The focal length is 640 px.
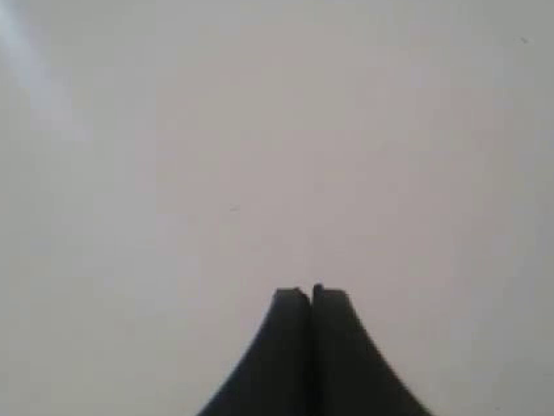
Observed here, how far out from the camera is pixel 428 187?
0.313 meters

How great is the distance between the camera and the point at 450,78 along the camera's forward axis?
37.0 cm

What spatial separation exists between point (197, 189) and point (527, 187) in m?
0.166

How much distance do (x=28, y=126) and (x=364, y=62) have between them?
8.68 inches

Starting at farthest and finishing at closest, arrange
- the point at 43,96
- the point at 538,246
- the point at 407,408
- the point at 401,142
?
the point at 43,96 > the point at 401,142 > the point at 538,246 > the point at 407,408

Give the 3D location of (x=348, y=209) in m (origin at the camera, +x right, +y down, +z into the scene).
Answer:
(0.035, 0.001, 0.313)

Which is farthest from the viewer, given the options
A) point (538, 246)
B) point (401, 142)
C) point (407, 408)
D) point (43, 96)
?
point (43, 96)

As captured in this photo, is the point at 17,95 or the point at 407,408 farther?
the point at 17,95

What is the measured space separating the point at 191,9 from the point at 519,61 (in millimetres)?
254

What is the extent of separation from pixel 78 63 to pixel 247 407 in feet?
1.429

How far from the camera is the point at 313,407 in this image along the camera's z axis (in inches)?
3.84

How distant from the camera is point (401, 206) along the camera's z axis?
30.7cm

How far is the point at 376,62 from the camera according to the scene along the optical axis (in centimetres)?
39.6

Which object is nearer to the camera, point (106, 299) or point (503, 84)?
point (106, 299)

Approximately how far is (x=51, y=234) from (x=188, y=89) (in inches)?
5.13

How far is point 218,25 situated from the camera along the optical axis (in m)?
0.471

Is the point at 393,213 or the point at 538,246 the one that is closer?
the point at 538,246

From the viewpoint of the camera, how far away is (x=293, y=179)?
13.26 inches

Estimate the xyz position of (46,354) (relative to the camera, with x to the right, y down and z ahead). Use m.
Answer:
(-0.099, 0.063, 0.291)

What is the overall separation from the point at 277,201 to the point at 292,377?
0.241 metres

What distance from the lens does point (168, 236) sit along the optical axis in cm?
32.6

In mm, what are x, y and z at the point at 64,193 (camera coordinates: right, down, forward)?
(-118, -8, 368)

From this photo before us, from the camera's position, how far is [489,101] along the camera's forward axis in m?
0.348
